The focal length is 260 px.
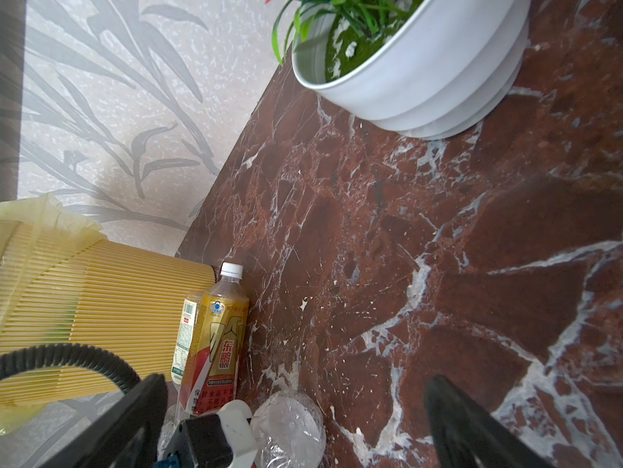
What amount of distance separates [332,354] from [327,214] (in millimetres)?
137

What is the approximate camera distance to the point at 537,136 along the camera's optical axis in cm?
17.6

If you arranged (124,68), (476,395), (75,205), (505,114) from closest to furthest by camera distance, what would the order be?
(476,395)
(505,114)
(124,68)
(75,205)

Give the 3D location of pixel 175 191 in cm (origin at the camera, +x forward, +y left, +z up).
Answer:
(63.1, 34.0, 9.8)

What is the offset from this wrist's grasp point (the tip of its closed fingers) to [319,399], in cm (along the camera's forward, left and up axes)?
(16.0, -1.6, -9.8)

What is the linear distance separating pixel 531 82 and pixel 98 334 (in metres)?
0.519

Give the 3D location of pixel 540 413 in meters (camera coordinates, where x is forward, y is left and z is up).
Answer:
(0.148, -0.120, -0.089)

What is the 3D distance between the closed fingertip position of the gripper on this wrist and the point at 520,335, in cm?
14.4

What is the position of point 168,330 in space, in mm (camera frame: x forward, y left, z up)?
(411, 234, -147)

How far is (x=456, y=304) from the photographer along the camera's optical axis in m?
0.188

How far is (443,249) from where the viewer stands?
0.201 m

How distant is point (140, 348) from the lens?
1.251ft

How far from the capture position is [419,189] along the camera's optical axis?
0.225 m

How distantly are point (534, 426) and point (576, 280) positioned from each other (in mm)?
76

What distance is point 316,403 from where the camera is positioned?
255 millimetres

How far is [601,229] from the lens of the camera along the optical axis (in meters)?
0.148

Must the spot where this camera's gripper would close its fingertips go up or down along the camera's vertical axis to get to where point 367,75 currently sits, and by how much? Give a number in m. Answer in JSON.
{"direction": "up", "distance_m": 0.127}

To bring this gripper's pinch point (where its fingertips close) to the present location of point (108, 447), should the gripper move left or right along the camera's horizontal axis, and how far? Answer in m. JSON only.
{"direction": "left", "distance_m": 0.043}

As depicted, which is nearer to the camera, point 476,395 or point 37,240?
point 476,395

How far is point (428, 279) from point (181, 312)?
0.390m

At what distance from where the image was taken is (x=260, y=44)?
0.468 metres

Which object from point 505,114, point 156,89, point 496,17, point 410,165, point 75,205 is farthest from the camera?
point 75,205

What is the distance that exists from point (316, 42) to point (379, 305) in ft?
0.668

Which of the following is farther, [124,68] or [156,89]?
[156,89]

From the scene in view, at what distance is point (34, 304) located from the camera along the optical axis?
0.298 meters

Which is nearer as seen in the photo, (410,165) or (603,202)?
(603,202)

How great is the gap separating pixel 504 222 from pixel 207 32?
0.501 m
